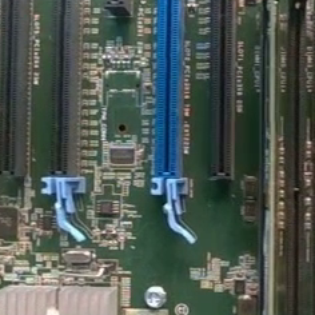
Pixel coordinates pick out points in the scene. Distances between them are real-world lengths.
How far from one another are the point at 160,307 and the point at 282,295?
1.88 inches

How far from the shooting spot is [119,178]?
0.212 metres

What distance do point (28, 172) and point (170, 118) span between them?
0.062 m

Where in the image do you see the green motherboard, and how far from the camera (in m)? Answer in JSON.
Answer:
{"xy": [134, 244], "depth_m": 0.210}

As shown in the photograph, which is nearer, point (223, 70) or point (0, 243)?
point (223, 70)

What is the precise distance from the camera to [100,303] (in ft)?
0.663

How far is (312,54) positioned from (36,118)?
4.42 inches

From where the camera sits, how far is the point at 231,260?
0.663 ft

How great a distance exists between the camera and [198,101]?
0.208 m

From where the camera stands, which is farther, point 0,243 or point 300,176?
point 0,243

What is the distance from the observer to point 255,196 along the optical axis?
20.2 cm

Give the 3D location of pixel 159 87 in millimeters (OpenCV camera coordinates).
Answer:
(1, -26, 201)

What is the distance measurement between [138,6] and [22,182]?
0.084 meters

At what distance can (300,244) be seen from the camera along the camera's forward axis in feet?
0.637

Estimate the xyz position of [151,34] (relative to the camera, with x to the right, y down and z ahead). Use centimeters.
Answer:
(-0.2, -4.9, 21.3)

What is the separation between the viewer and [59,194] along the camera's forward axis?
0.200 metres

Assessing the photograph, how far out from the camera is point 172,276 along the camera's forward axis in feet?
0.676
